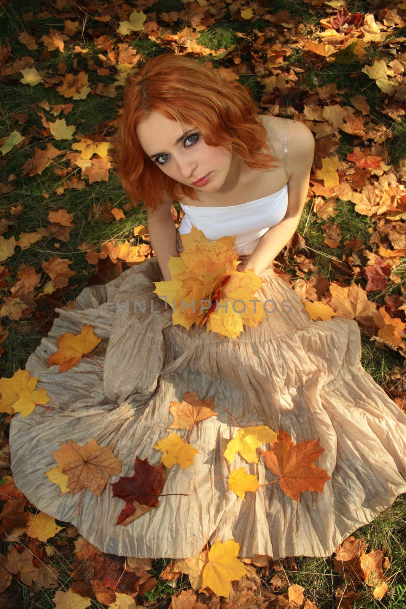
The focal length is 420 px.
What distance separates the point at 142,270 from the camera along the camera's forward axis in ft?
7.43

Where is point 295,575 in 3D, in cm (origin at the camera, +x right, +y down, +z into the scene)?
(39, 116, 181)

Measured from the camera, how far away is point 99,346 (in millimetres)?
2236

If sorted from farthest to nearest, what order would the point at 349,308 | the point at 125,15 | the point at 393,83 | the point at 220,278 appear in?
the point at 125,15 > the point at 393,83 > the point at 349,308 > the point at 220,278

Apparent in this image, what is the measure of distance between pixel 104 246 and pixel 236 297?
1.36m

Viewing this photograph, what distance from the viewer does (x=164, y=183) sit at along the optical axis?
6.00 feet

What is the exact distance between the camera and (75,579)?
72.6 inches

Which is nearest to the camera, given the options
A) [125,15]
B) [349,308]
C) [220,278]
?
[220,278]

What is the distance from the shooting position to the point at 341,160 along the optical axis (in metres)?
2.81

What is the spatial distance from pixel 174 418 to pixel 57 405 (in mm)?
610

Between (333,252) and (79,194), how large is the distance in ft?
5.86

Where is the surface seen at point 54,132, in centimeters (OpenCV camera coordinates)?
(-110, -128, 313)

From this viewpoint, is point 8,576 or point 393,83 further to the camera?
point 393,83

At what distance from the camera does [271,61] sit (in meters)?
3.14

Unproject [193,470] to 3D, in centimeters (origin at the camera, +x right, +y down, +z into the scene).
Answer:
(-4, 69, 176)

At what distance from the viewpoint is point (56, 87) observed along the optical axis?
3.34 m

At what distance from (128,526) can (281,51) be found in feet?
10.6

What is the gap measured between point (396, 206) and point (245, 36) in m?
1.81

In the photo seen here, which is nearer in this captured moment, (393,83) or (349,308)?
(349,308)

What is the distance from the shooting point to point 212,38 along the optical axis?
330cm

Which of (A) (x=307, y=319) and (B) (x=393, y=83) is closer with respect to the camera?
(A) (x=307, y=319)

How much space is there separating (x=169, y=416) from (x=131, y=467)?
0.86ft

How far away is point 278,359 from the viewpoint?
1.83 metres
